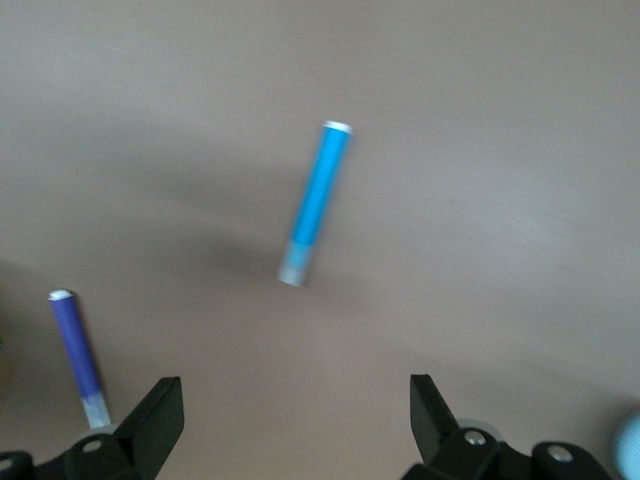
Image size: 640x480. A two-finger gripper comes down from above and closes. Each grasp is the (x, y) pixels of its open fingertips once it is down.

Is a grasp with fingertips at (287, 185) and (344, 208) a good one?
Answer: Yes

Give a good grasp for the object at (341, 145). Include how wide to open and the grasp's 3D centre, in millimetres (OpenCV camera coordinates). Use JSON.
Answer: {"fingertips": [[289, 197], [338, 213]], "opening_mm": 42, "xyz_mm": [-7, -29, 309]}

